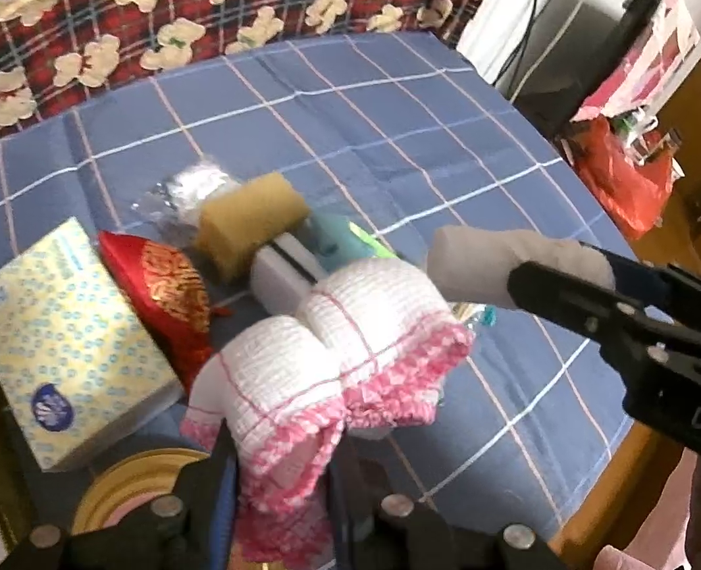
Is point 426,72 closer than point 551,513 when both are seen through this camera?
No

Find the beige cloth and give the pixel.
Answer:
[492, 257]

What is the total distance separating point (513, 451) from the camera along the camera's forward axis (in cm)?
27.2

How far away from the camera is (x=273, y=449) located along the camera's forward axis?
0.088 m

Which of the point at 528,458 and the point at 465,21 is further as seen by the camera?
the point at 465,21

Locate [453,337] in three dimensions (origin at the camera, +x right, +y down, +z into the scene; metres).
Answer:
(0.030, 0.015, 0.112)

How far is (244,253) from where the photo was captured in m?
0.231

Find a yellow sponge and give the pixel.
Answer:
(249, 221)

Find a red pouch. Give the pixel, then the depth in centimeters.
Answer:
(163, 287), 20.3 centimeters

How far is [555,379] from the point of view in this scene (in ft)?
1.032

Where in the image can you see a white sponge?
(288, 274)

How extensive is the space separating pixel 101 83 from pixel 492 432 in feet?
1.631

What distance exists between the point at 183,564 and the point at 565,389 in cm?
34.3

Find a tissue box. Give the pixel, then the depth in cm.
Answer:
(71,339), 17.3 cm

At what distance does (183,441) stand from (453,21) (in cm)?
68.1

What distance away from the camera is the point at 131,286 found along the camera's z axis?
7.66 inches

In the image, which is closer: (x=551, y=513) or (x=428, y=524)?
(x=428, y=524)

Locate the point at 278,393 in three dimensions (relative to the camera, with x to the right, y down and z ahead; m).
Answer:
(-0.017, 0.027, 0.095)

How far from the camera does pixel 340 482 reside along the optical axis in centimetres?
8.2

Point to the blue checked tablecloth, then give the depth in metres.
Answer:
(361, 129), 0.391 metres

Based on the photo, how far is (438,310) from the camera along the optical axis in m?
0.117

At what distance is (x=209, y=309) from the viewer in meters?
0.232

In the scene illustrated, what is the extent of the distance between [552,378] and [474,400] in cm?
9.0
